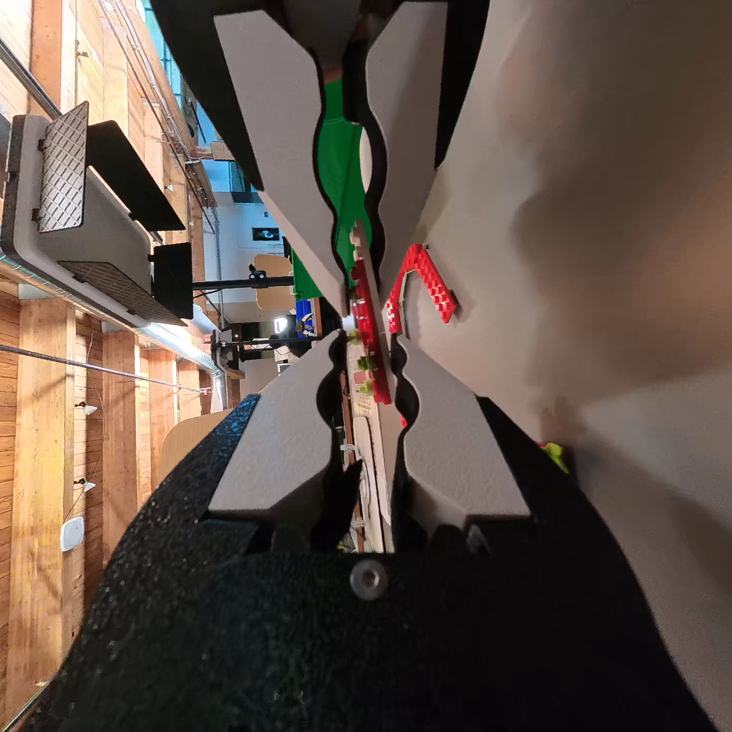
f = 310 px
Between pixel (x=587, y=224) and pixel (x=528, y=256), the one closer to the camera is pixel (x=587, y=224).
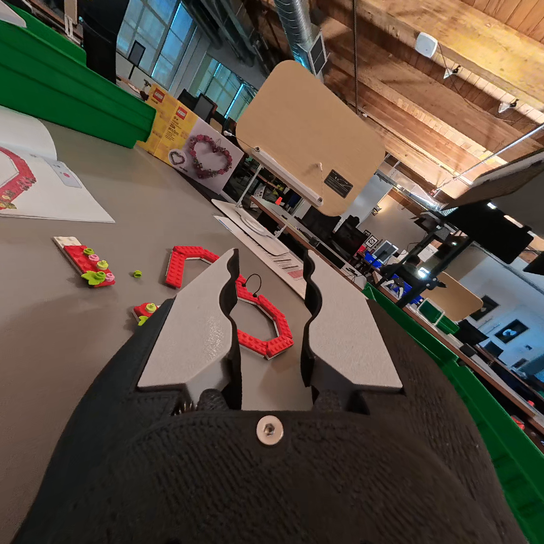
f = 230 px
Between pixel (x=325, y=365) and pixel (x=295, y=381), the one closer to the camera is pixel (x=325, y=365).
